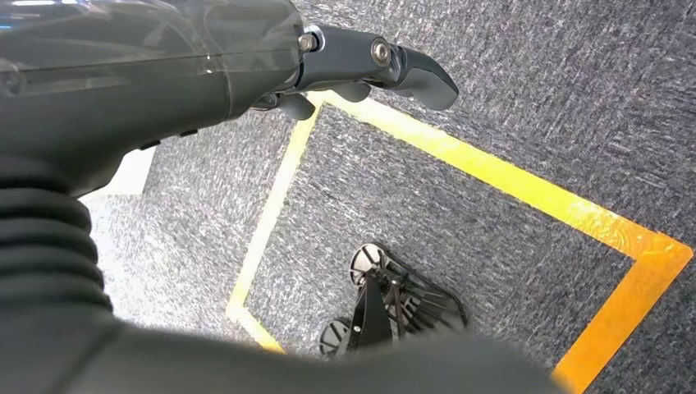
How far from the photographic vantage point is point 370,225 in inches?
27.88

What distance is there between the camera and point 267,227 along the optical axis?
2.820ft

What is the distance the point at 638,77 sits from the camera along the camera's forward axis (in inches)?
18.81

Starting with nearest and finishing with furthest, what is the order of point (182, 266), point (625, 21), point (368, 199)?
point (625, 21)
point (368, 199)
point (182, 266)

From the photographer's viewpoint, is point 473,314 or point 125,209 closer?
point 473,314

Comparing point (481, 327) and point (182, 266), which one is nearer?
point (481, 327)

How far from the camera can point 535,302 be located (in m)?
0.57

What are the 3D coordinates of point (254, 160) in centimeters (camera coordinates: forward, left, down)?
(87.0, 23.0, -8.3)

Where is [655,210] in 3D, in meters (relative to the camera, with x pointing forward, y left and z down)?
(0.485, -0.425, 0.023)

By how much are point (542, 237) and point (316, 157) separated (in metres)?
0.45

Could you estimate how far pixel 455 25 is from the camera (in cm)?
58.3

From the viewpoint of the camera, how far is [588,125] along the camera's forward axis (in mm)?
509

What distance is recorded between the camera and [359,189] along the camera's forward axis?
71.3cm

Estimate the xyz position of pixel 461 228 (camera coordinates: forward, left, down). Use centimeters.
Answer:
(62.2, -19.9, 6.0)

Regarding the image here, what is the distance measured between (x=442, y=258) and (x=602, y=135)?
31.2 cm

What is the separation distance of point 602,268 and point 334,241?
0.47 metres

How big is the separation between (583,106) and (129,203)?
1.20 meters

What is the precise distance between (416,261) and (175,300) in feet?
2.53

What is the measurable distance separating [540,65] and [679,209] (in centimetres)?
27.3

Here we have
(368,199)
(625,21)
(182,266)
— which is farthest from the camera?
(182,266)

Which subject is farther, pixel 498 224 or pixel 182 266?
pixel 182 266

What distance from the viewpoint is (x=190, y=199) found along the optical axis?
980 millimetres

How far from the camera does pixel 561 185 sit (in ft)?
1.75
